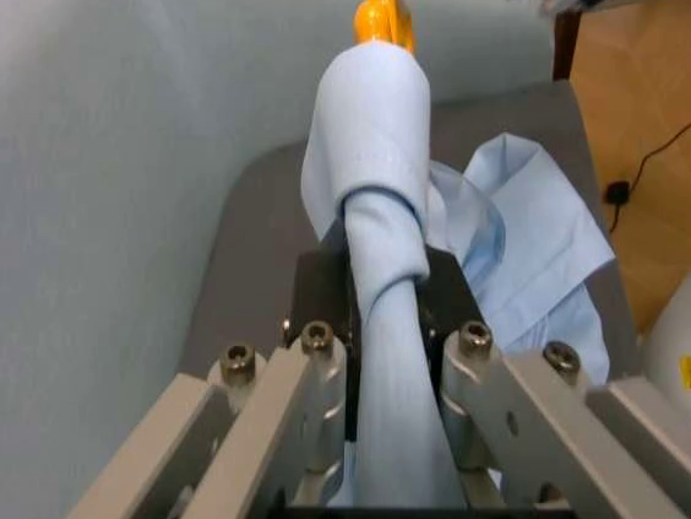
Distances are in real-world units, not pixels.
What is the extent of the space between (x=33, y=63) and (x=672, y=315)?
36.31 inches

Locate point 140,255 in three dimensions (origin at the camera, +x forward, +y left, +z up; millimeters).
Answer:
(555, 295, 4)

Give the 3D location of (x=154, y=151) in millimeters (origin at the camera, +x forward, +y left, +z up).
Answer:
(603, 298, 126)

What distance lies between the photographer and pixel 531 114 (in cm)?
63.1

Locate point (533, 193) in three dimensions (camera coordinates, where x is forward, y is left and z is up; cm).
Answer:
(44.1, -20.6, 5.5)

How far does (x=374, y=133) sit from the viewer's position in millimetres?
128

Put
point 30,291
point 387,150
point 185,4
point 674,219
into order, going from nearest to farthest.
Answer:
point 387,150 < point 30,291 < point 185,4 < point 674,219

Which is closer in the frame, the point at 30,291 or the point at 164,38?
the point at 30,291

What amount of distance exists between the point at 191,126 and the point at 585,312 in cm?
61.2

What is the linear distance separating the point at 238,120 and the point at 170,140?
0.128 metres

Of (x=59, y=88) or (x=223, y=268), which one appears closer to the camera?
(x=59, y=88)

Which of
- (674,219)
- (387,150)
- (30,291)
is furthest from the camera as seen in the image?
(674,219)

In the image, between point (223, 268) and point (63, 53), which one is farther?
point (223, 268)

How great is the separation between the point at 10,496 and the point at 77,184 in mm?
265

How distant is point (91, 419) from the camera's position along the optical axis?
1.484 feet

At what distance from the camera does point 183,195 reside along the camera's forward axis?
0.658 metres

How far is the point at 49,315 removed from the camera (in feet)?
1.391

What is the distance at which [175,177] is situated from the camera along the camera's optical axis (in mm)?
643

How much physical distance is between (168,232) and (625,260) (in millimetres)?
984

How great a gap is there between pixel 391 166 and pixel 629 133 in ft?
4.131

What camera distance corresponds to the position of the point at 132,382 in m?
0.517

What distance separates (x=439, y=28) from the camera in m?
0.570

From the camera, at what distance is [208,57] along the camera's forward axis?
642 mm
